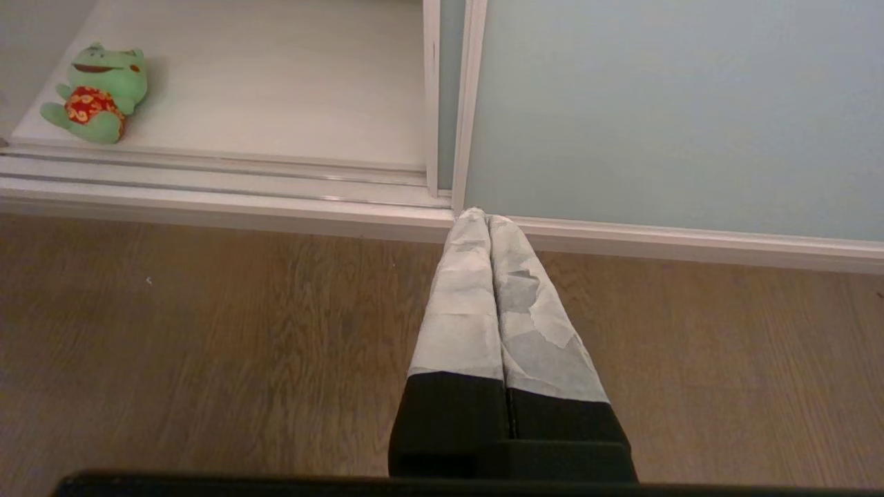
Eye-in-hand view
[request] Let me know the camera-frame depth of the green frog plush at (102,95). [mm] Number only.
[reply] 738
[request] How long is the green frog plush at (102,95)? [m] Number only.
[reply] 0.165
